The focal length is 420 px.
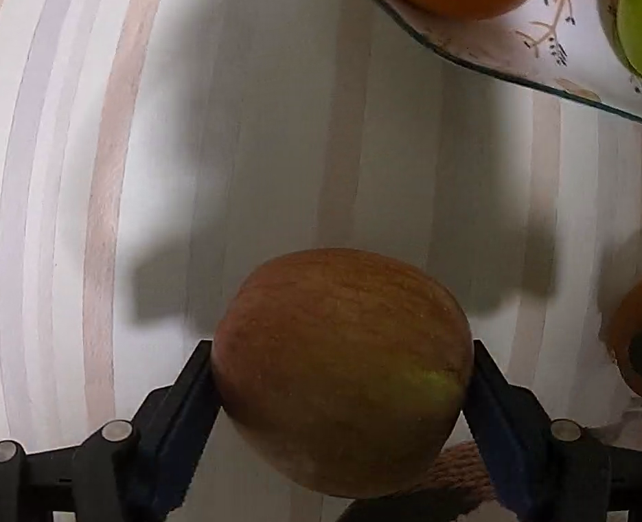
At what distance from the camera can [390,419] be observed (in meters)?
0.08

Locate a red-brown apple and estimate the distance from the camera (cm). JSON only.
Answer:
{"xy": [342, 359], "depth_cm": 8.5}

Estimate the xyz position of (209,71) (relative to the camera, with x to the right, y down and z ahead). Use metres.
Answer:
(-0.041, -0.067, 0.136)

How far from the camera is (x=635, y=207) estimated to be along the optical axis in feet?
0.49

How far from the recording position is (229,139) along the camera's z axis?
0.14 meters

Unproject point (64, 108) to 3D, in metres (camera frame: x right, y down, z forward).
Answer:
(-0.100, -0.057, 0.134)

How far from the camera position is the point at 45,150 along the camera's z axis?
13.5cm

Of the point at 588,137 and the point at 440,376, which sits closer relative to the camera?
the point at 440,376

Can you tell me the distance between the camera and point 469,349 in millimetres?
94

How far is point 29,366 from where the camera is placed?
0.14 m

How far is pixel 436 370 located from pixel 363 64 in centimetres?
10.8

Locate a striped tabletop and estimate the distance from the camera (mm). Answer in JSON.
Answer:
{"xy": [128, 112], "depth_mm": 135}

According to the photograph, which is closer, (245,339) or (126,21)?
(245,339)

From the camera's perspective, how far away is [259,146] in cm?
14.0

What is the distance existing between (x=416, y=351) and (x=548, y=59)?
129 mm

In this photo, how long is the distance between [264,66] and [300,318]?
94 mm

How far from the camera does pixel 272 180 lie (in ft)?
0.46

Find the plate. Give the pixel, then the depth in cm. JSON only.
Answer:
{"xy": [554, 43], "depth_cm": 13.4}

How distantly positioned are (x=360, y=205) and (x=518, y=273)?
0.07 meters

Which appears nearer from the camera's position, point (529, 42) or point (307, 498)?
point (529, 42)
